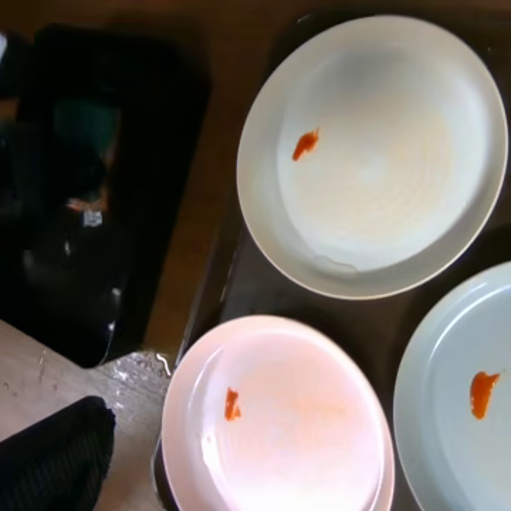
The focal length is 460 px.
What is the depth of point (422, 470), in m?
0.290
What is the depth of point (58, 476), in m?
0.077
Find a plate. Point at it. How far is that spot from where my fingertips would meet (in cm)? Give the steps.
Where the fingertips would meet: at (324, 422), depth ≈ 9.5 cm
Plate: at (372, 151), depth ≈ 32.9 cm
Ahead = object depth - fingertip depth = 32.9 - 9.5 = 23.4 cm
Right of the fingertips ≈ 3.4 cm
Down from the fingertips ≈ -10.8 cm
Total distance = sqrt(ahead^2 + right^2 + down^2) = sqrt(23.4^2 + 3.4^2 + (-10.8)^2) = 26.0 cm
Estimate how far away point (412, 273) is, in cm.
30.5
